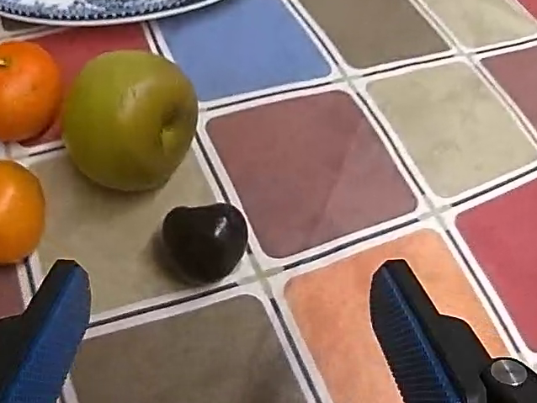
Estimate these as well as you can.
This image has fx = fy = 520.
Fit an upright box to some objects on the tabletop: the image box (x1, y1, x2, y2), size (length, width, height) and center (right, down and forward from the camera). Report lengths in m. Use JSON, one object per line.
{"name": "green apple", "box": [62, 50, 198, 191], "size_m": [0.043, 0.036, 0.045], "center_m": [-0.048, -0.020, 0.175]}

